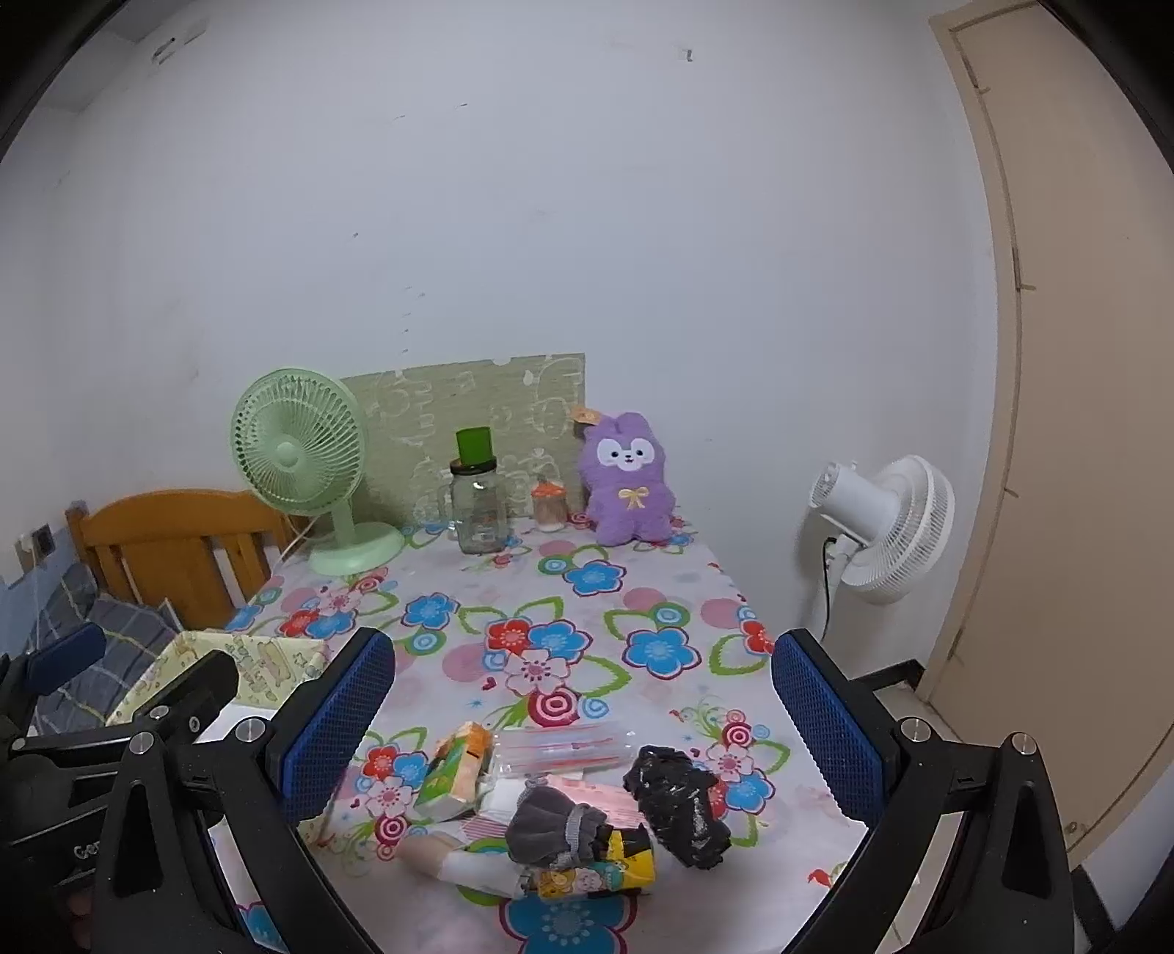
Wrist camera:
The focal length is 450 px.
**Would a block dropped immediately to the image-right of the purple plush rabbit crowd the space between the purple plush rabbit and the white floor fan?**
yes

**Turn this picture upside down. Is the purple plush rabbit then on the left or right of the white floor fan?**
right

